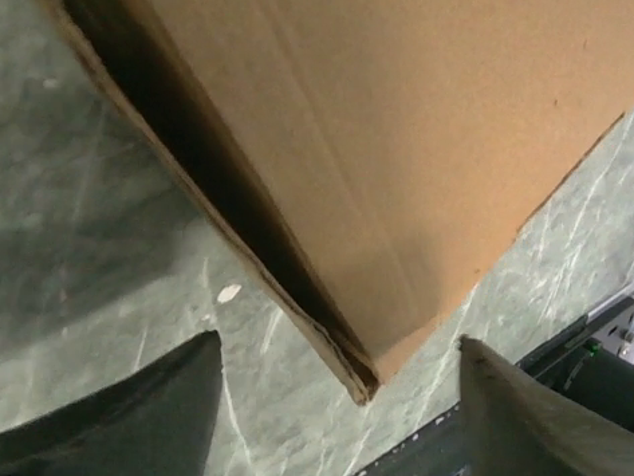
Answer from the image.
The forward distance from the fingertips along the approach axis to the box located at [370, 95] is 0.019 m.
